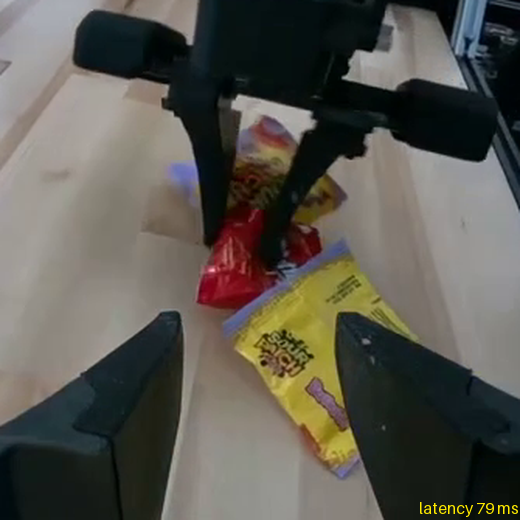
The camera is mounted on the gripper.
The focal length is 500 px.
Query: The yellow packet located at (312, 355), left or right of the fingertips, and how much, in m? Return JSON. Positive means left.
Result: {"left_m": -0.030}
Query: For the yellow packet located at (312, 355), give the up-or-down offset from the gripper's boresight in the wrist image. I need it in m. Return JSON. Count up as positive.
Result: {"up_m": -0.060}
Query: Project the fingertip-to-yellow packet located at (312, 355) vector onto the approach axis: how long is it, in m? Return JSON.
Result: {"estimate_m": 0.086}
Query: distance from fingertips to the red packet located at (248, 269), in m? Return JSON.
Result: {"estimate_m": 0.127}
